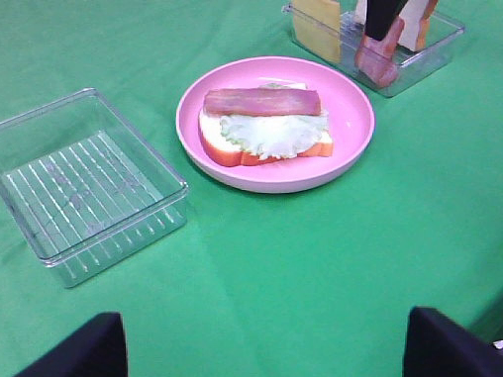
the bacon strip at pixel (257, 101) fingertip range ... 0.44 meters
